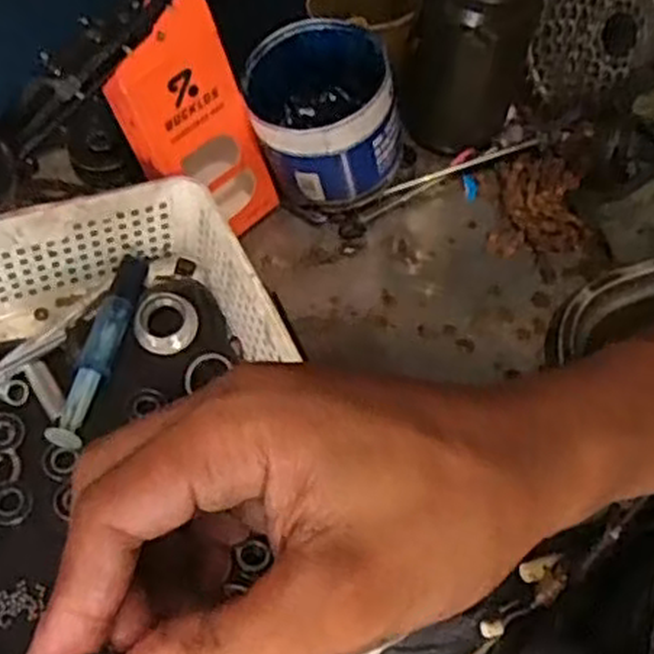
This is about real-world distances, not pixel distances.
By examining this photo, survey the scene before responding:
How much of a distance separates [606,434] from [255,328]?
323 mm

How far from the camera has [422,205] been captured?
0.648 meters

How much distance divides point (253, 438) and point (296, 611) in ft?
0.136

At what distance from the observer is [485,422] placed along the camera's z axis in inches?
8.57

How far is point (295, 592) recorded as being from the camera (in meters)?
0.197

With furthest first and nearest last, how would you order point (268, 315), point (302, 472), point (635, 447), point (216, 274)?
1. point (216, 274)
2. point (268, 315)
3. point (635, 447)
4. point (302, 472)

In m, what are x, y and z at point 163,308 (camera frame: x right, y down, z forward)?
(-0.113, -0.013, 0.568)

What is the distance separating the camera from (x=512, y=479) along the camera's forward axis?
0.210 m

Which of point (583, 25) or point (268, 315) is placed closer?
point (268, 315)

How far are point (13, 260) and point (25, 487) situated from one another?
153 mm

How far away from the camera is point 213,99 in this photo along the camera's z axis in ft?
1.817

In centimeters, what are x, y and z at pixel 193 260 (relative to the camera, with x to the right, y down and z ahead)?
(-9.8, -4.9, 60.6)

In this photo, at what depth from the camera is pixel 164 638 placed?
19.9 centimetres

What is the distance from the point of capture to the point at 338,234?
63.7 cm

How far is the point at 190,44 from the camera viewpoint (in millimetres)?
525

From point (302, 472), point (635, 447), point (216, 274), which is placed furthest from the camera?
point (216, 274)

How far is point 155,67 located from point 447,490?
1.299 feet

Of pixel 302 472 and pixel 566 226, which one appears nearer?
pixel 302 472

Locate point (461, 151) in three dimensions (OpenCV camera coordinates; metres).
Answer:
(0.104, -0.135, 0.647)

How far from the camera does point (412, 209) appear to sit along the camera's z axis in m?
0.646

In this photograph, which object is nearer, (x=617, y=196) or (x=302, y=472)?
(x=302, y=472)

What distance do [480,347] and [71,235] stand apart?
291 millimetres

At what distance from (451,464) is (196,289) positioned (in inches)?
15.79
